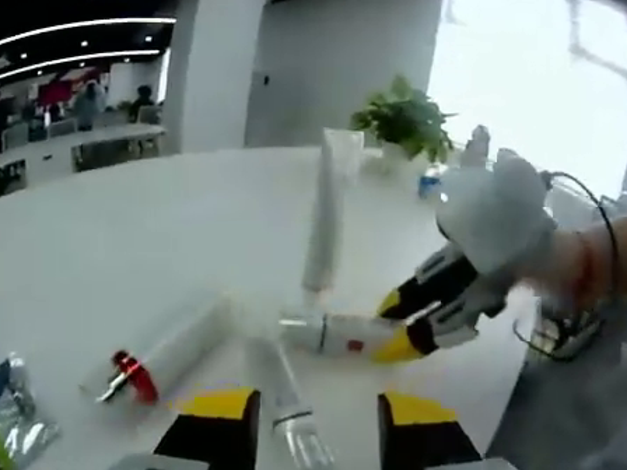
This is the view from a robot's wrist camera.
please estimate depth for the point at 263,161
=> about 101 centimetres
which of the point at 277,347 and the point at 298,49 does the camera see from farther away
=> the point at 298,49
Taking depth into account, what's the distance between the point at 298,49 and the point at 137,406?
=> about 334 centimetres
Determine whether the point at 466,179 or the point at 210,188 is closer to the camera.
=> the point at 466,179
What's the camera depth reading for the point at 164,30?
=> about 397 centimetres
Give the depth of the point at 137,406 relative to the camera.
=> about 17 centimetres
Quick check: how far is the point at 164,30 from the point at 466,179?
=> about 607 centimetres
